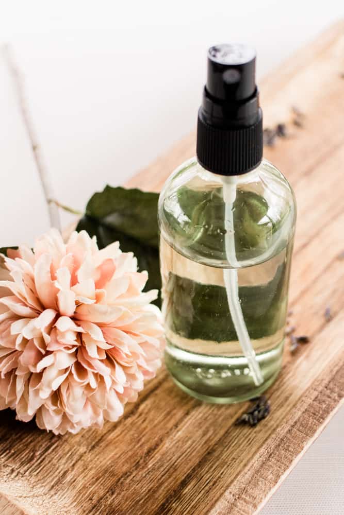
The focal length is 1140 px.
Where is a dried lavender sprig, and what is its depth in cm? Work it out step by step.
Pixel: (255, 412)
Edges: (236, 425), (268, 400)
Size in pixels = sqrt((268 - 236)^2 + (425 - 400)^2) = 41 px
Actual size: about 1.6 cm
Depth = focal length * actual size / size in pixels = 1140 * 1.6 / 41 = 44.5 cm
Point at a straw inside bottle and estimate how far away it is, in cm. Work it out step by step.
Pixel: (233, 282)
Edges: (223, 177), (255, 384)
Size in pixels = sqrt((255 - 223)^2 + (384 - 177)^2) = 209 px
Actual size: about 7.9 cm
Depth = focal length * actual size / size in pixels = 1140 * 7.9 / 209 = 43.1 cm
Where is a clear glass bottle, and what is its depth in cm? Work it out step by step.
Pixel: (226, 274)
Edges: (218, 47), (223, 402)
Size in pixels = sqrt((223 - 218)^2 + (402 - 47)^2) = 355 px
Actual size: about 13.4 cm
Depth = focal length * actual size / size in pixels = 1140 * 13.4 / 355 = 43.0 cm
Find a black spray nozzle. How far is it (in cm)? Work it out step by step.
Pixel: (230, 112)
Edges: (229, 174), (232, 44)
Size in pixels = sqrt((232 - 229)^2 + (174 - 44)^2) = 130 px
Actual size: about 4.3 cm
Depth = focal length * actual size / size in pixels = 1140 * 4.3 / 130 = 37.7 cm
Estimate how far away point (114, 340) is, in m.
0.408
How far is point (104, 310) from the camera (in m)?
0.404
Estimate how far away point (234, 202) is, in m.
0.414
